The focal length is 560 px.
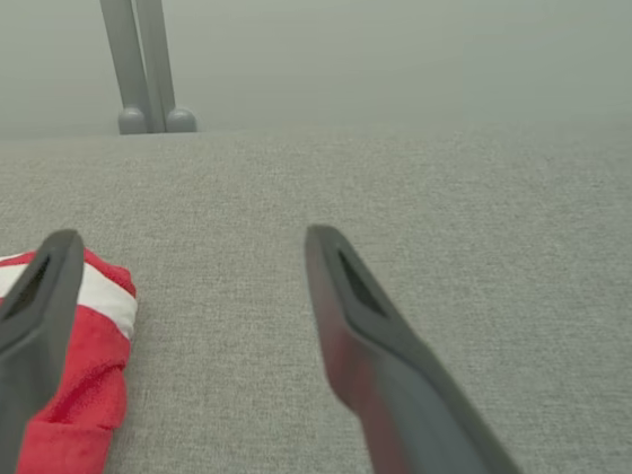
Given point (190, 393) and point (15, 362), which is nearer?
point (15, 362)

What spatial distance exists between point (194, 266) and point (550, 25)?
1.915ft

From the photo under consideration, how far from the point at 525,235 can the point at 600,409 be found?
0.106m

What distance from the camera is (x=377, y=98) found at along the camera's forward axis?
0.746 metres

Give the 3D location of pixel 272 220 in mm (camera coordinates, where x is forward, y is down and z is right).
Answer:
(340, -10, -26)

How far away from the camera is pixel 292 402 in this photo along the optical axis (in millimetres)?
248

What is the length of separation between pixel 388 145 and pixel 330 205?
95 millimetres

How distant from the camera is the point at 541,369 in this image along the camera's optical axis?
0.897ft

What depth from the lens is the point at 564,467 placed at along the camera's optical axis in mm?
240

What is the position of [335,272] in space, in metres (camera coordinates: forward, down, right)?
(0.102, 0.006, 0.003)

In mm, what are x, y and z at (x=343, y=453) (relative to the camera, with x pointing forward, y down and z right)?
(234, 85, 10)

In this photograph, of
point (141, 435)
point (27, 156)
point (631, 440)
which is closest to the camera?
point (141, 435)

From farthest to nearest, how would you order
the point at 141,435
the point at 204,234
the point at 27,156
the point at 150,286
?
the point at 27,156 → the point at 204,234 → the point at 150,286 → the point at 141,435

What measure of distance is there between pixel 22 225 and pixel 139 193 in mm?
79

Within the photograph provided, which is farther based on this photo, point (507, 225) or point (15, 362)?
point (507, 225)

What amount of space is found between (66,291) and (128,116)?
702 millimetres

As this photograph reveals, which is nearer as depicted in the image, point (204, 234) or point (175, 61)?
point (204, 234)

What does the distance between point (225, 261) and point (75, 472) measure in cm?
14.5

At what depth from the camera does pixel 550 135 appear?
17.27 inches

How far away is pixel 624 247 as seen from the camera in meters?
0.340

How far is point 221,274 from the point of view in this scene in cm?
30.1

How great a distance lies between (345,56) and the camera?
70.4 cm

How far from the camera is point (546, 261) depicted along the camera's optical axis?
1.071ft
